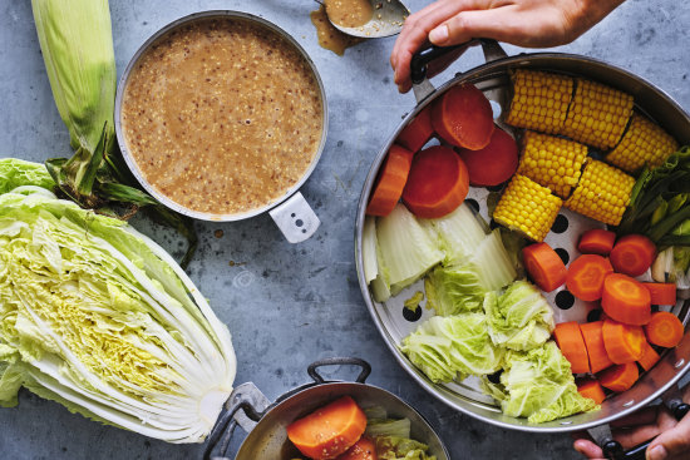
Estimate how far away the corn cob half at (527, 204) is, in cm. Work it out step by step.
Edge pixels: (500, 195), (554, 223)
Physical size ≈ 5.0 cm
Size in the image = √((554 - 500)² + (223 - 195)²) = 61 px
Focal length ≈ 1040 px
Depth = focal length · physical size / size in the image = 1040 · 5.0 / 61 = 85.2 cm
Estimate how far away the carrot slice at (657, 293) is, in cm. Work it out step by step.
Edge pixels: (646, 288), (676, 288)
Physical size ≈ 2.5 cm
Size in the image = 676 - 646 = 30 px
Depth = focal length · physical size / size in the image = 1040 · 2.5 / 30 = 86.7 cm
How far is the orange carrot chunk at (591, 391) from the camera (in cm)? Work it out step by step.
Edge pixels: (577, 391), (604, 391)
Physical size ≈ 2.2 cm
Size in the image = 604 - 577 = 27 px
Depth = focal length · physical size / size in the image = 1040 · 2.2 / 27 = 84.7 cm
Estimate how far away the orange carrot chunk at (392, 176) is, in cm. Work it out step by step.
Edge pixels: (404, 148), (377, 217)
Physical size ≈ 6.1 cm
Size in the image = √((404 - 377)² + (217 - 148)²) = 74 px
Depth = focal length · physical size / size in the image = 1040 · 6.1 / 74 = 85.7 cm
